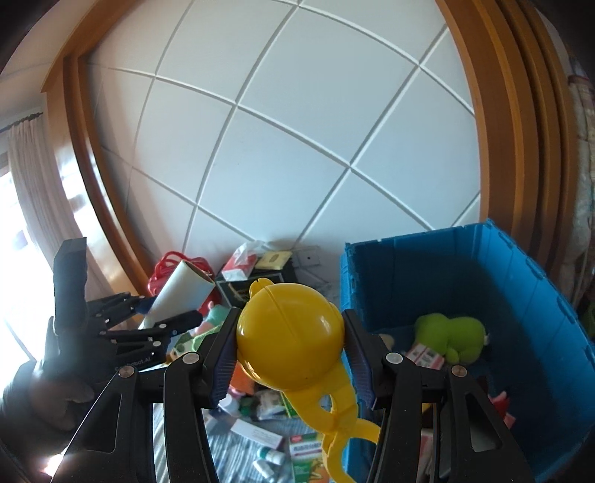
farther object (the yellow scoop near (290, 346) | the point at (231, 149)) = point at (231, 149)
the point at (121, 170) camera depth (cm) = 82.9
farthest of the point at (215, 96) and the point at (150, 201) = point at (150, 201)
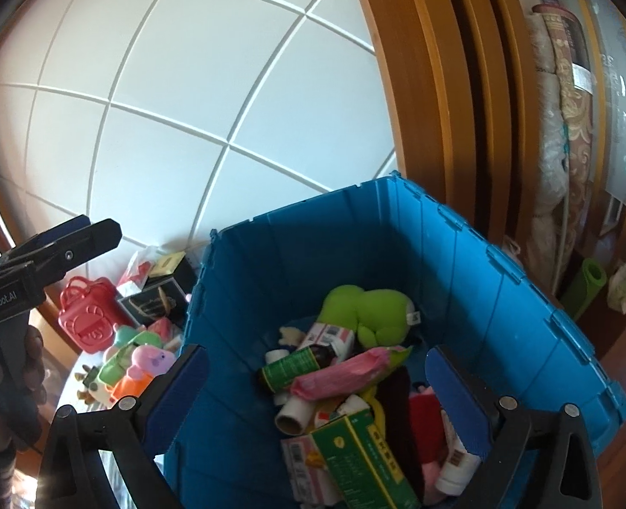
farther object (the point at (133, 272) | the pink pig toy near (150, 360)) = point at (133, 272)
the point at (395, 162) camera depth (cm) = 77.2
farthest of the point at (412, 194) and the point at (269, 273) = point at (269, 273)
